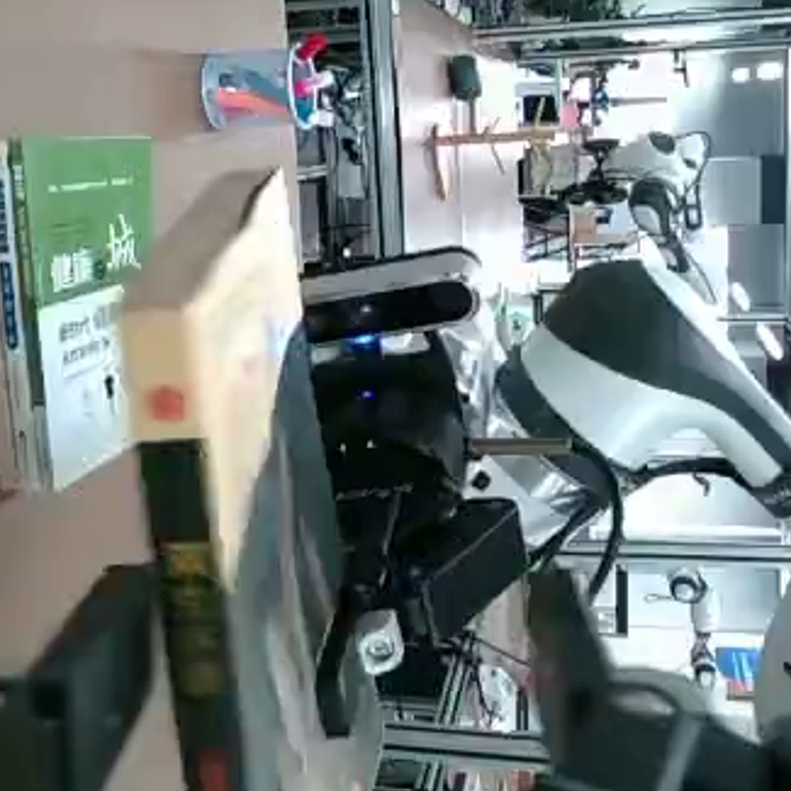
Measured at the fingertips, my distance to the book at (x=251, y=505) is 2.7 cm.
